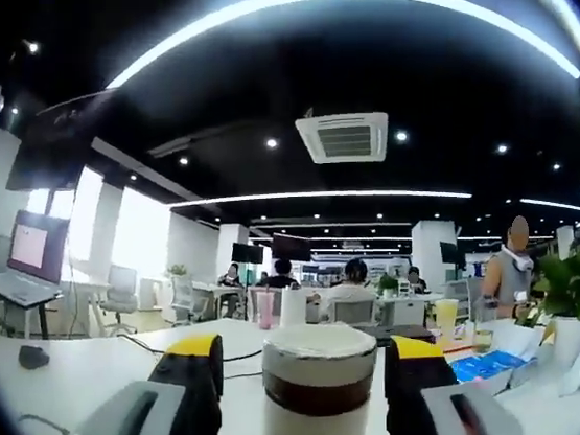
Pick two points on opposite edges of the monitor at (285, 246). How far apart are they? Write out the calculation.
Real size ≈ 57.8 cm
Endpoints: (271, 245), (310, 249)
Size in the image = √((310 - 271)² + (249 - 245)²) = 39 px
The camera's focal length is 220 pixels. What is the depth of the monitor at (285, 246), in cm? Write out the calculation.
Depth = focal length · real size / size in the image = 220 · 57.8 / 39 = 326.1 cm
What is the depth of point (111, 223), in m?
3.17
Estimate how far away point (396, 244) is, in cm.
497.5
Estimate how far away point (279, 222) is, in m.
5.62
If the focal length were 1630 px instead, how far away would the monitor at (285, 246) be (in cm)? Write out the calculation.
Depth = focal length · real size / size in the image = 1630 · 57.8 / 39 = 2415.7 cm
